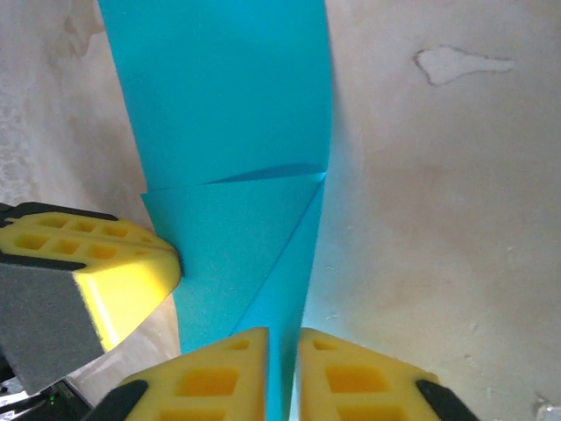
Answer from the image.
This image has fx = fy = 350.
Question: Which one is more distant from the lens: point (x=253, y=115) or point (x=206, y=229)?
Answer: point (x=206, y=229)

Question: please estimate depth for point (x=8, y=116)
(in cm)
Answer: about 27.5 cm

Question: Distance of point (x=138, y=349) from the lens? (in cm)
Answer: about 20.8 cm

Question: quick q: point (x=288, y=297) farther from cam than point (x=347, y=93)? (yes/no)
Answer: yes

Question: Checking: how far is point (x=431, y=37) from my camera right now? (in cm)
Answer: about 6.4 cm

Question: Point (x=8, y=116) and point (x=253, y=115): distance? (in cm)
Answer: about 28.0 cm

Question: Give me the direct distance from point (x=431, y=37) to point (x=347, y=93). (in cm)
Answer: about 2.0 cm

